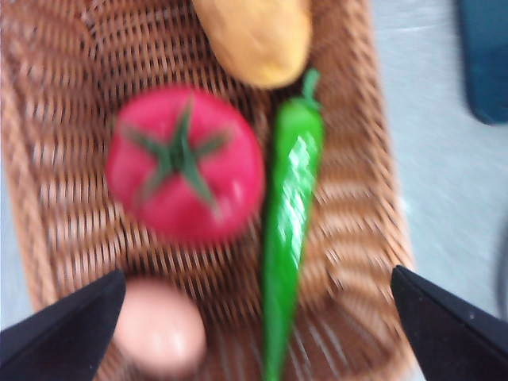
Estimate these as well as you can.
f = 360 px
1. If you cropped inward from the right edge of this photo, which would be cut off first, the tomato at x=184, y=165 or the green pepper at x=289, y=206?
the green pepper
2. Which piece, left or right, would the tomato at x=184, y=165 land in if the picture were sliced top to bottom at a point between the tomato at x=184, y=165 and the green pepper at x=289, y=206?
left
